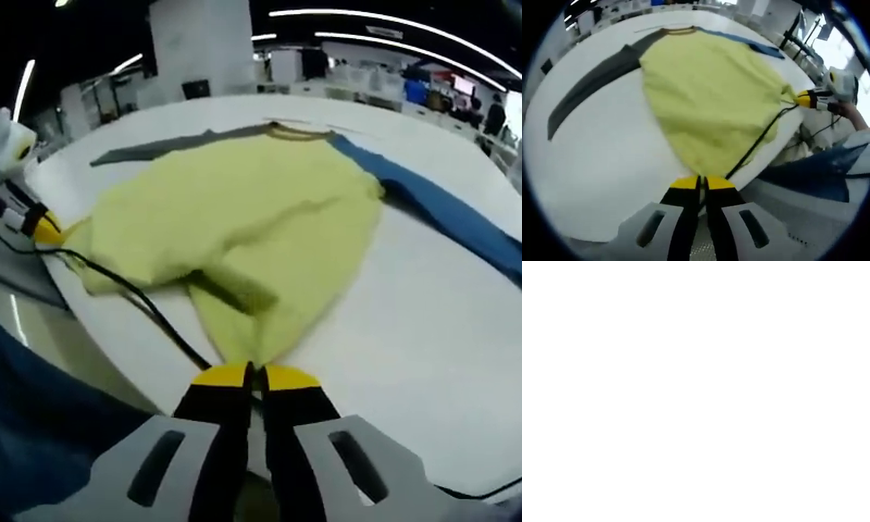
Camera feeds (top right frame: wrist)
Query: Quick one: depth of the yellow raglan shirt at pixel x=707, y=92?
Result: about 17.2 centimetres
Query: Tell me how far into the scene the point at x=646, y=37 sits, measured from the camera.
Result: about 24.5 centimetres
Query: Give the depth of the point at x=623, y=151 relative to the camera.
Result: about 11.7 centimetres
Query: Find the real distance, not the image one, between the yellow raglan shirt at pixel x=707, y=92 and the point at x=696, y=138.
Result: about 7.7 centimetres
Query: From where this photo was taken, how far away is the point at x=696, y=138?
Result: about 13.7 centimetres
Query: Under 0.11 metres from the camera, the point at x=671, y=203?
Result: yes
